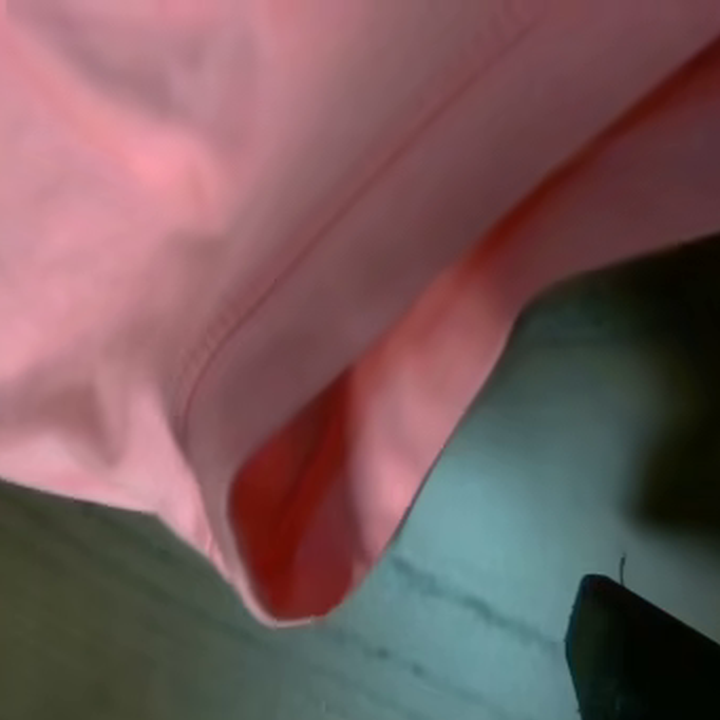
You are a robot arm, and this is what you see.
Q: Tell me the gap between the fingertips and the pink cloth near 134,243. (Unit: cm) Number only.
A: 8.2
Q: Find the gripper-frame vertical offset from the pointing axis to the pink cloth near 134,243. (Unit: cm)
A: up by 3.8
